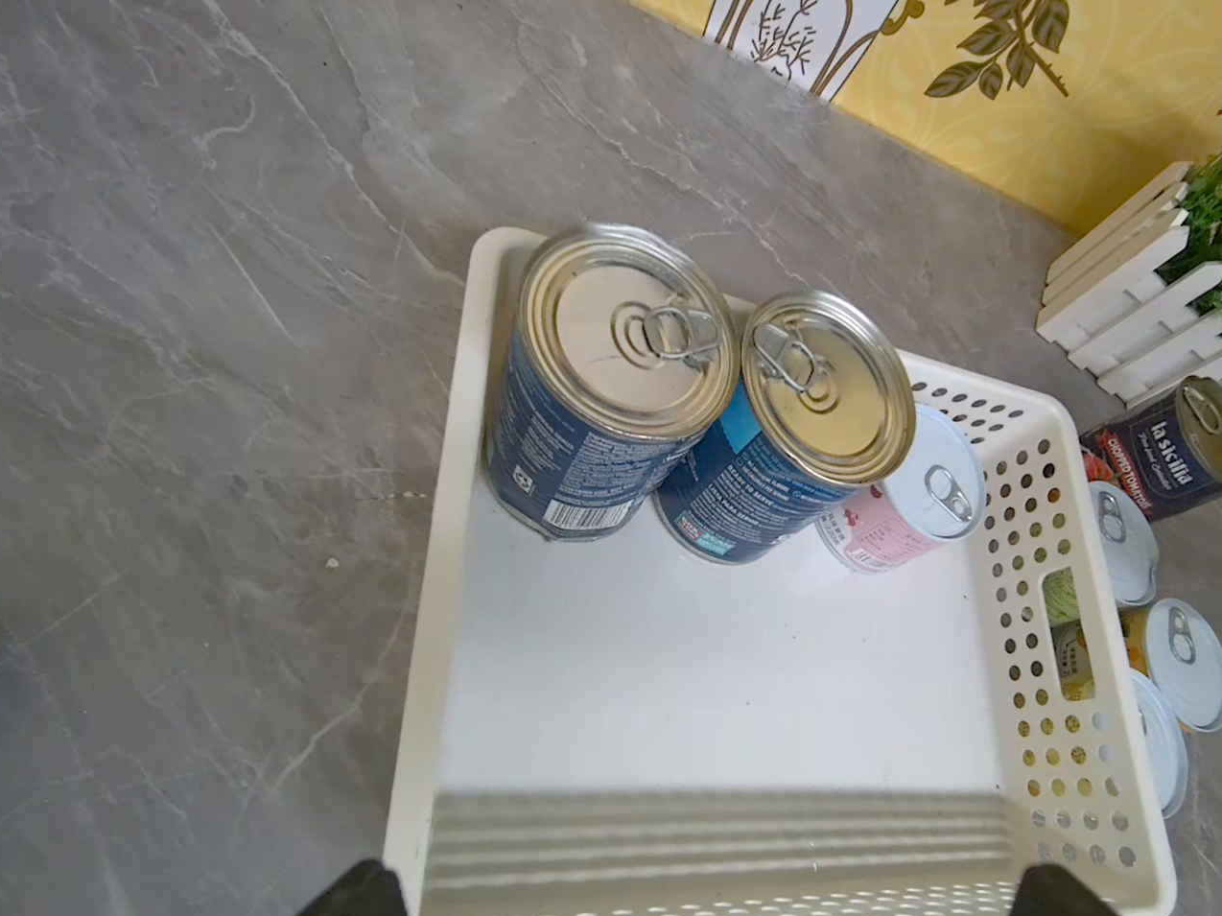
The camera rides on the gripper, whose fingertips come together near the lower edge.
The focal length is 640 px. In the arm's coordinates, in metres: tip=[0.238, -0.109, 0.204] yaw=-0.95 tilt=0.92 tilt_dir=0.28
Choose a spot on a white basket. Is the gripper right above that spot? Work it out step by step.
White basket: at (721, 765)
Spot straight below the gripper: (503, 838)
Error right in the image ≈ 0.101 m
Error up in the image ≈ 0.029 m
Image right, in the arm's axes = (cos(yaw), sin(yaw)) = (cos(-0.95), sin(-0.95)) = (0.582, -0.813)
Image up, in the arm's axes = (-sin(yaw), cos(yaw)) = (0.813, 0.582)
Move = error right * image right + error up * image up = 0.101 * (0.582, -0.813) + 0.029 * (0.813, 0.582) = (0.082, -0.065) m
New position = tip + move = (0.238, -0.109) + (0.082, -0.065) = (0.320, -0.174) m
Length of the move = sqrt(0.082^2 + (-0.065)^2) = 0.105 m
Lined up (within 0.02 m)? 0.105 >= 0.02, so no
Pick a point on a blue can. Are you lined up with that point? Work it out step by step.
Blue can: at (817, 426)
Spot straight below the gripper: (503, 838)
Error right in the image ≈ 0.094 m
Error up in the image ≈ 0.147 m
Image right, in the arm's axes = (cos(yaw), sin(yaw)) = (cos(-0.95), sin(-0.95)) = (0.582, -0.813)
Image up, in the arm's axes = (-sin(yaw), cos(yaw)) = (0.813, 0.582)
Move = error right * image right + error up * image up = 0.094 * (0.582, -0.813) + 0.147 * (0.813, 0.582) = (0.174, 0.009) m
New position = tip + move = (0.238, -0.109) + (0.174, 0.009) = (0.412, -0.100) m
Length of the move = sqrt(0.174^2 + 0.009^2) = 0.174 m
Lined up (within 0.02 m)? 0.174 >= 0.02, so no
